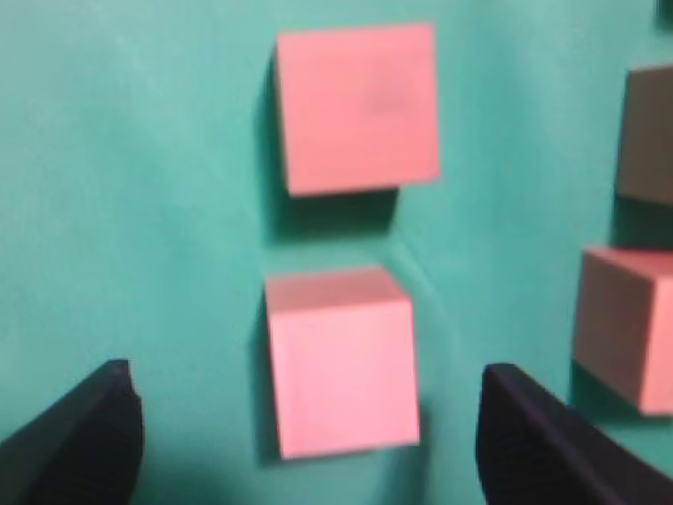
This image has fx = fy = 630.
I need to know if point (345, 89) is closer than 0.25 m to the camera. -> Yes.
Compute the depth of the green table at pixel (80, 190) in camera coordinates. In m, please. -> About 0.144 m.
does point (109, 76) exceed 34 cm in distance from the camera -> No.
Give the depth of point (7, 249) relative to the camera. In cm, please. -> About 14.5 cm.
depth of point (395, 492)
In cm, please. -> About 17.2 cm.
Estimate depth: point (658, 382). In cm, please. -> About 14.1 cm.
